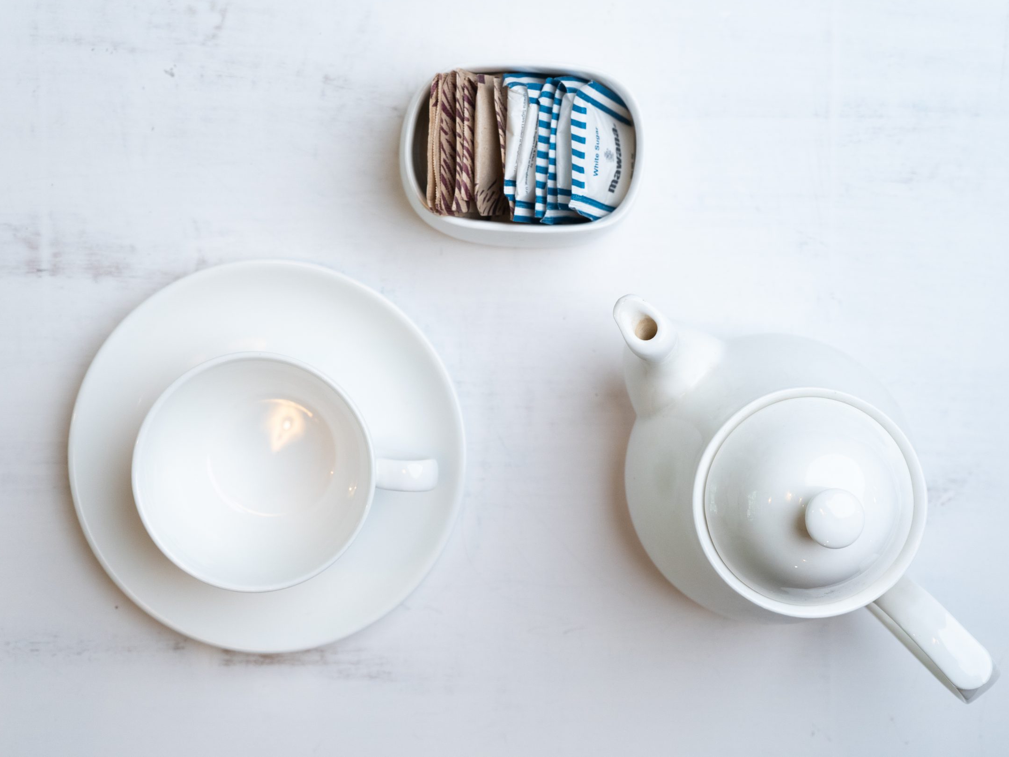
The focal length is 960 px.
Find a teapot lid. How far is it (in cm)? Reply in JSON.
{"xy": [811, 496], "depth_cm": 31.6}
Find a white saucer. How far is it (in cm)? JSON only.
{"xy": [305, 336], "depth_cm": 40.2}
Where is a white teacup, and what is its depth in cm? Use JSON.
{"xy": [258, 472], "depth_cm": 40.4}
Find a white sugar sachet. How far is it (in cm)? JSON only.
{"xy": [527, 153], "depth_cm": 37.9}
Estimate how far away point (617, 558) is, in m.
0.427
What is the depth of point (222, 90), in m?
0.420
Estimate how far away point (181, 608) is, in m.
0.408
